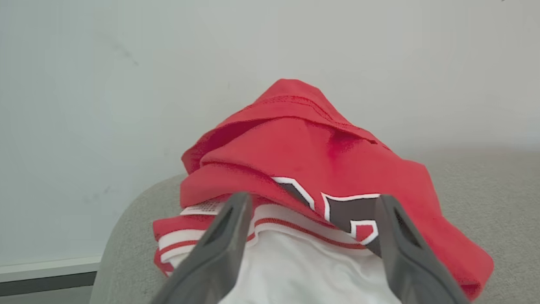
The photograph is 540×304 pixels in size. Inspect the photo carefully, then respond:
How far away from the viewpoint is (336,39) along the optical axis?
42.2cm

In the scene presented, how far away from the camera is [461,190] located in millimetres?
314

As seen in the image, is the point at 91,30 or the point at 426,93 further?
the point at 426,93

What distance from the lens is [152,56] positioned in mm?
409

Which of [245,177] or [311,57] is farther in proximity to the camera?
[311,57]

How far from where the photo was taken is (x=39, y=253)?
54.4cm

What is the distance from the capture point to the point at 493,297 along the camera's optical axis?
0.646 feet

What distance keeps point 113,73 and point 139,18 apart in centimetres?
7.4

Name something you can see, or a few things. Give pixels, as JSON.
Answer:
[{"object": "clothing", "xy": [306, 139]}]

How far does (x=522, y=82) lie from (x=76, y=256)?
806 millimetres

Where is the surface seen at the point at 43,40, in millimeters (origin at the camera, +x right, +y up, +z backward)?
(-244, 120, -388)

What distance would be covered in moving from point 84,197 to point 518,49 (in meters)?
0.699

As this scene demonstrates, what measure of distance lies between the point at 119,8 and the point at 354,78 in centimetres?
29.4

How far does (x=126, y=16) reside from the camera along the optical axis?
0.385 meters

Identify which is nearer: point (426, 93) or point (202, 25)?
point (202, 25)

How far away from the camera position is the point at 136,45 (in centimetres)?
40.2

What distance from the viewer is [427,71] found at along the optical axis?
1.503 feet

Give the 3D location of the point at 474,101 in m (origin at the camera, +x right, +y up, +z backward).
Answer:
(0.341, 0.087, -0.496)
